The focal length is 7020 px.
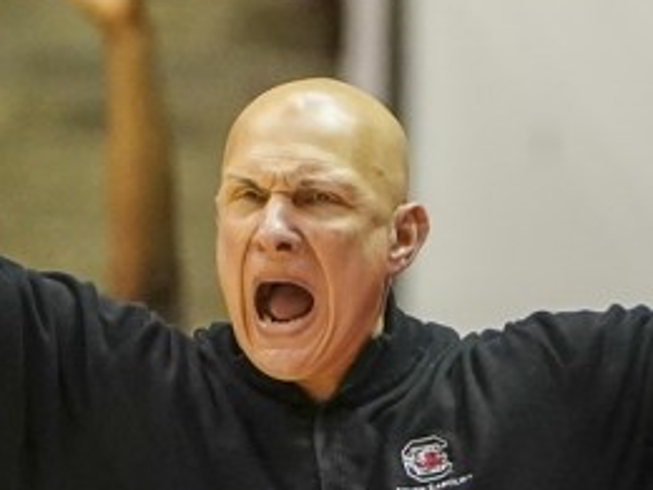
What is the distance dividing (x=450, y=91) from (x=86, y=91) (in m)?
4.72

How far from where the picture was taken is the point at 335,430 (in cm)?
710

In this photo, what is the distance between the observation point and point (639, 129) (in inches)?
622

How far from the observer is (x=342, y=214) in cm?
703

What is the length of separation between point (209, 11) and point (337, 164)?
1320 cm

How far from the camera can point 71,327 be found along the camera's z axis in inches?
278

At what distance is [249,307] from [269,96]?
275mm

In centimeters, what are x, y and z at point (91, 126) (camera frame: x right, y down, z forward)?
(-67, -34, 2010)

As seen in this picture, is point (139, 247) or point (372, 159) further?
point (139, 247)

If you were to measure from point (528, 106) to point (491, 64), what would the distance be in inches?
5.2

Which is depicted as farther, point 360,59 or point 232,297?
point 360,59

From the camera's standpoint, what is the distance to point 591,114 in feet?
51.8

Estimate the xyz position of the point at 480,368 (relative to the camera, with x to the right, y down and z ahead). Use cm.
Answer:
(16, 13, 726)

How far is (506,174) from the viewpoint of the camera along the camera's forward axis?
15.8 m

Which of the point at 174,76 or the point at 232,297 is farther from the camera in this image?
the point at 174,76

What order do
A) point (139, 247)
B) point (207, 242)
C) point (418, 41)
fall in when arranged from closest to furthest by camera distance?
point (139, 247) → point (418, 41) → point (207, 242)

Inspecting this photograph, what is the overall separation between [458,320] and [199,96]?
3.86 m

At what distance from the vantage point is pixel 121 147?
34.9 ft

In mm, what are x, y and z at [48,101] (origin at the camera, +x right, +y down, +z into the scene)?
(-798, -411, 20209)

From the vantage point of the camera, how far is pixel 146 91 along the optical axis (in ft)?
34.3

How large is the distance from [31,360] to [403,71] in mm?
8730

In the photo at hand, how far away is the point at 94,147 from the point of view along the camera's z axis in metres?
19.9

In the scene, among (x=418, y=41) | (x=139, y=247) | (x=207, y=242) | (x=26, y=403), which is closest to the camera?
(x=26, y=403)
